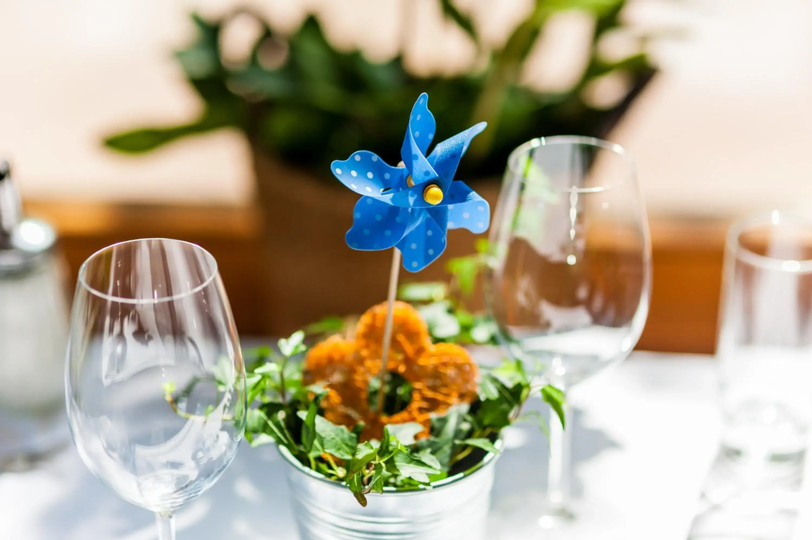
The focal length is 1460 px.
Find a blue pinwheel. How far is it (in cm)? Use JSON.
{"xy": [413, 194], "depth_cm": 68.5}
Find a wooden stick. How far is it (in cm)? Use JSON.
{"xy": [387, 327], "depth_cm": 73.5}
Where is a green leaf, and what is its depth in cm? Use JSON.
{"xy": [172, 133], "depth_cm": 124.0}
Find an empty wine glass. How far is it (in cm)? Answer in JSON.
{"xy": [567, 273], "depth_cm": 77.0}
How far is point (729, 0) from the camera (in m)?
1.610
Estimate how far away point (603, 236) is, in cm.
76.6
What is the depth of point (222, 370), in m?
0.680
